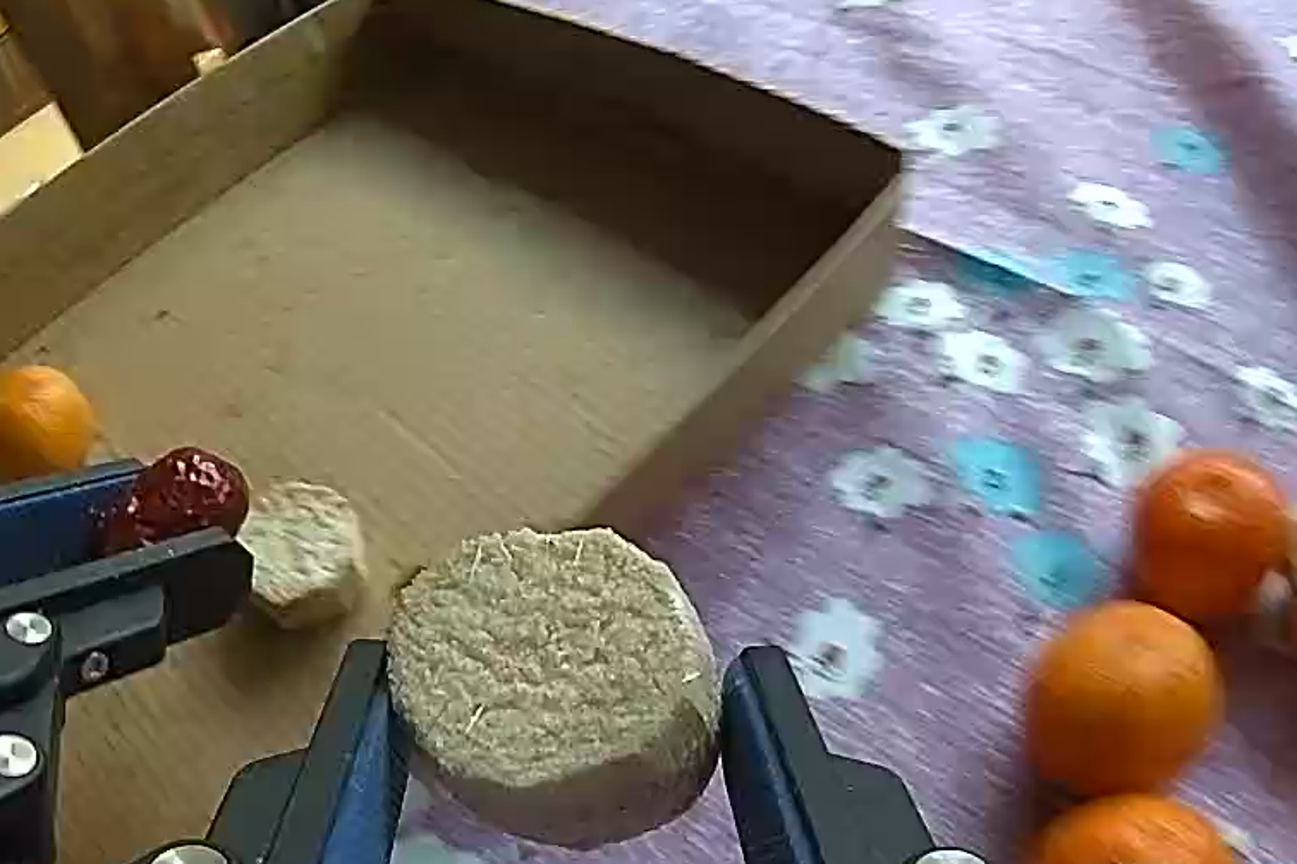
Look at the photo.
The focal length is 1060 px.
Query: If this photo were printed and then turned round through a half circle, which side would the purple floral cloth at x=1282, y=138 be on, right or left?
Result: left
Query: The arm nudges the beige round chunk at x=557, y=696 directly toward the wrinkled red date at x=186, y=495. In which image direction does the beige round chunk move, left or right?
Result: left
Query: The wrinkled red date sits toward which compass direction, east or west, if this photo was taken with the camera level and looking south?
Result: east
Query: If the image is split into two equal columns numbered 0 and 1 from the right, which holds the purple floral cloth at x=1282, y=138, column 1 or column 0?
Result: column 0
